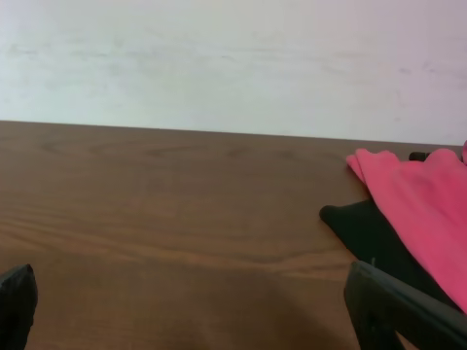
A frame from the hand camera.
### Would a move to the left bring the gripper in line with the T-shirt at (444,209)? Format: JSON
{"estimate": false}

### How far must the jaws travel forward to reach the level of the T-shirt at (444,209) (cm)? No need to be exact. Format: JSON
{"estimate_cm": 25}

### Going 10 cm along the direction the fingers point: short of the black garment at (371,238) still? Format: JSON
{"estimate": true}

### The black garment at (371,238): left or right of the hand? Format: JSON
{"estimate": "right"}

